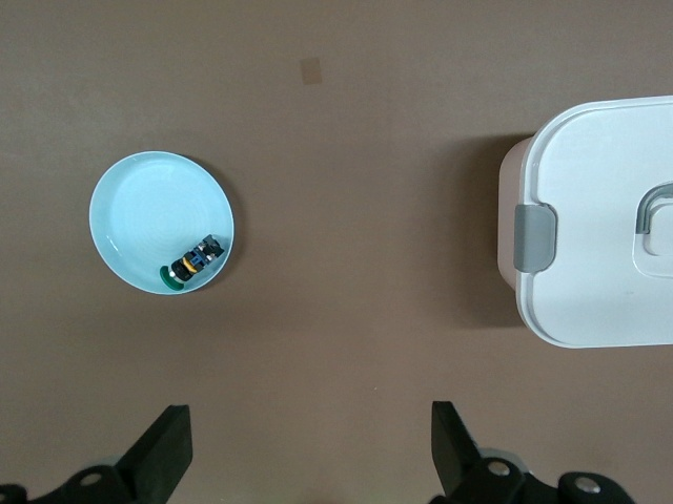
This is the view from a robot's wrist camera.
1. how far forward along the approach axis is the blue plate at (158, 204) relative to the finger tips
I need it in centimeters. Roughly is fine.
37 cm
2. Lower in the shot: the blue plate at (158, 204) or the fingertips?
the fingertips
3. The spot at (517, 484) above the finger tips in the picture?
no
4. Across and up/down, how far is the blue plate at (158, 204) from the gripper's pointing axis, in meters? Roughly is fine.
0.23 m left, 0.10 m up
